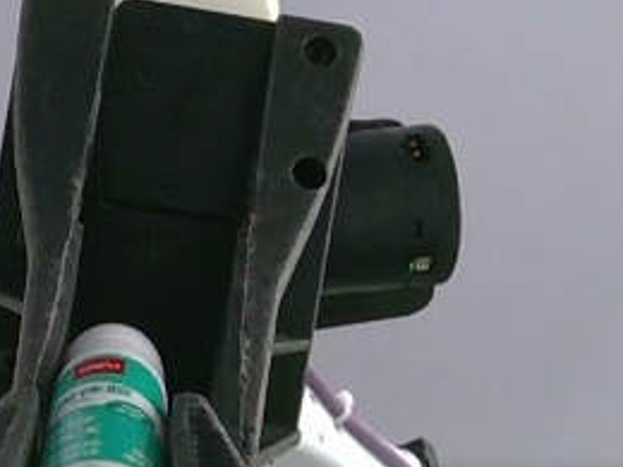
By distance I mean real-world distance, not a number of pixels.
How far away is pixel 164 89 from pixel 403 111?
0.57 meters

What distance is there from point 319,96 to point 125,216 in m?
0.05

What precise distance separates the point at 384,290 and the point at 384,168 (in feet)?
0.14

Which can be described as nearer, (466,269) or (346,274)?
(346,274)

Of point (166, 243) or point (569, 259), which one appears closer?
point (166, 243)

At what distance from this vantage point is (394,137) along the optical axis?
32.9 centimetres

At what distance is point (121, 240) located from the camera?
0.23 metres

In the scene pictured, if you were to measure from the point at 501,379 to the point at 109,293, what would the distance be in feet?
2.33

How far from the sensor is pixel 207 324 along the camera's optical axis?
0.23 meters

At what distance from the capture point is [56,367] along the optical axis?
166 mm

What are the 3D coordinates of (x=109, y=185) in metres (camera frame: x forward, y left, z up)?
(0.227, 0.050, 0.012)

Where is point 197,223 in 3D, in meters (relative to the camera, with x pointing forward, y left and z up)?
(0.231, 0.028, 0.002)

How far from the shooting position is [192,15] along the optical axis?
23.2 centimetres

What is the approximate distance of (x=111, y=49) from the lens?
22.8cm

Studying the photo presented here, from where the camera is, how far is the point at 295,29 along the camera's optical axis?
0.23 meters

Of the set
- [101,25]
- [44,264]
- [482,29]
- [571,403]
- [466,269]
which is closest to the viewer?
[44,264]

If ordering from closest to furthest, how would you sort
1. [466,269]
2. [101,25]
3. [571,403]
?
[101,25]
[466,269]
[571,403]

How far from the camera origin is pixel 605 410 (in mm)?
915

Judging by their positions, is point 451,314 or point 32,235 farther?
point 451,314

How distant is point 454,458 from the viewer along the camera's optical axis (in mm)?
923

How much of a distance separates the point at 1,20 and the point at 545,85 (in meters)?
0.43

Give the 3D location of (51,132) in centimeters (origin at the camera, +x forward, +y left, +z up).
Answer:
(20.4, 5.7, 2.2)

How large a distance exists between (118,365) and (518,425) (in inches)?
31.96
